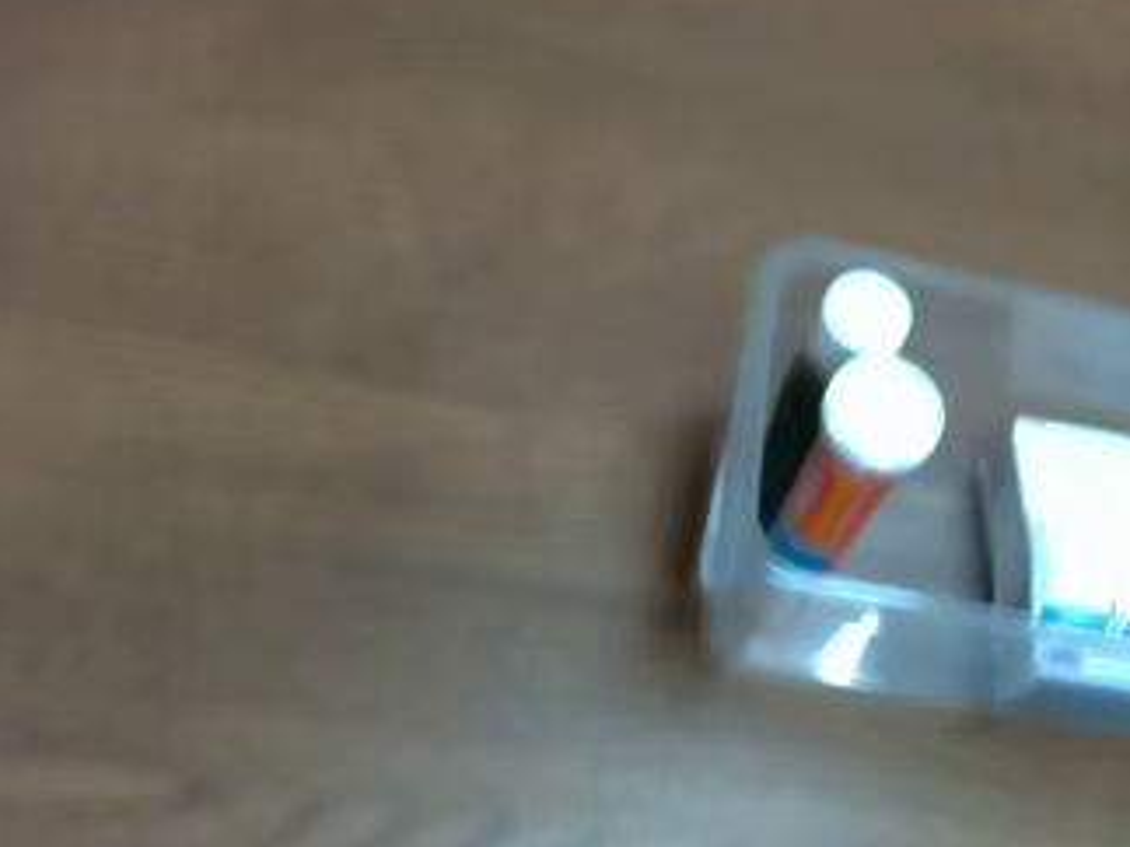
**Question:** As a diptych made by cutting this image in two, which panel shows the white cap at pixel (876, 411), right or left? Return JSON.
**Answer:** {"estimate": "right"}

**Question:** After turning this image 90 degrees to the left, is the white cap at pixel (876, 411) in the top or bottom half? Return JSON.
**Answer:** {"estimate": "top"}

